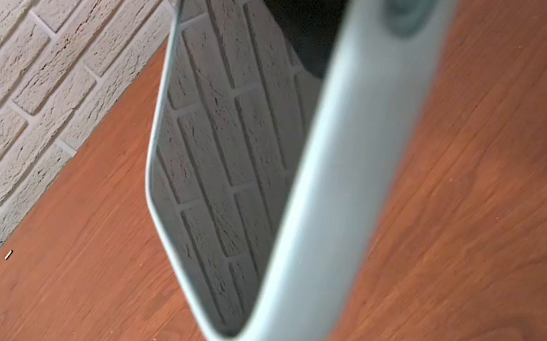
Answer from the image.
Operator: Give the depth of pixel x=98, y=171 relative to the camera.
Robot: 473 millimetres
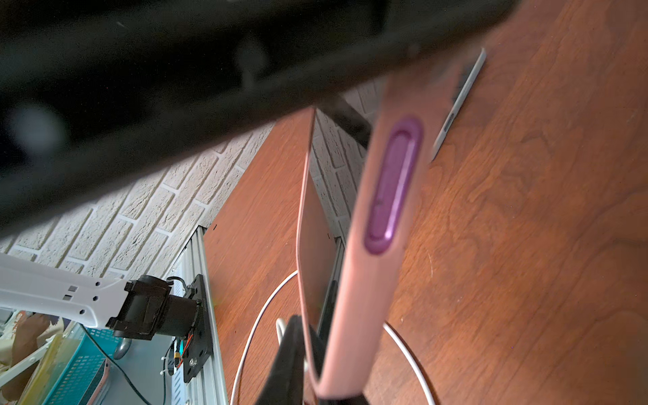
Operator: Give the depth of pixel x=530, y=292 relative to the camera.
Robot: 156 millimetres
